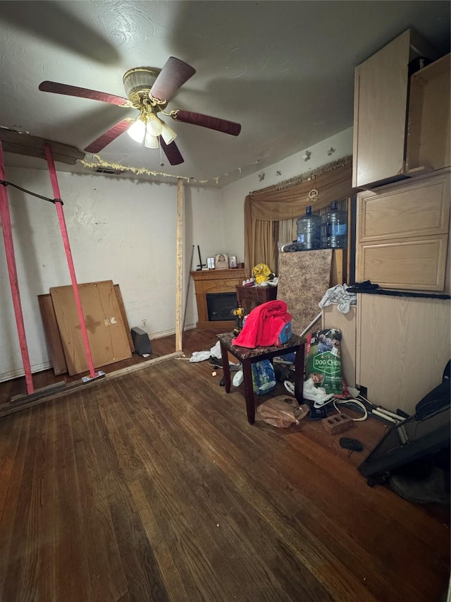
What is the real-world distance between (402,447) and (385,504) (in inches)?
11.8

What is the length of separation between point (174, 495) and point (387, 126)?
8.67 feet

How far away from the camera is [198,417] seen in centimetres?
193

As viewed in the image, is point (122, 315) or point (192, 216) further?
point (192, 216)

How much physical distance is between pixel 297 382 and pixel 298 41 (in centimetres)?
237

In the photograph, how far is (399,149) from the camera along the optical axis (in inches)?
57.8

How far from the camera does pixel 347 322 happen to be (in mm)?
2041

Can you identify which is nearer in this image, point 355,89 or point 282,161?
point 355,89

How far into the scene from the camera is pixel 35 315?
3.02 m

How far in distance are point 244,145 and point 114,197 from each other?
2.04 m

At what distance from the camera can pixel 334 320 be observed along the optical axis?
2160 millimetres

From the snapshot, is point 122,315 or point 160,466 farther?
point 122,315

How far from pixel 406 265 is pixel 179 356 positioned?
2657mm

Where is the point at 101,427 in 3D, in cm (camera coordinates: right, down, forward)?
(-104, 106, 192)

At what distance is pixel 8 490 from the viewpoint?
4.73ft

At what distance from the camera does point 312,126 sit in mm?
2391

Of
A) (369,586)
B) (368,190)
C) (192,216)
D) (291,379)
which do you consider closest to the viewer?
(369,586)

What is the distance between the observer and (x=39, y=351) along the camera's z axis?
10.1 feet

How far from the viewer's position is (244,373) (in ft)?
5.53

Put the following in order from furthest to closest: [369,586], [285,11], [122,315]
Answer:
1. [122,315]
2. [285,11]
3. [369,586]

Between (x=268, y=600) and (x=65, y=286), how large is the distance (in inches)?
139

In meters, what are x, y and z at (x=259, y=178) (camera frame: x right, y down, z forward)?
(0.53, -1.90, 3.54)

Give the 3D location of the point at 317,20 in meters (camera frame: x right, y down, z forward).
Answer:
(0.52, -1.57, 1.29)
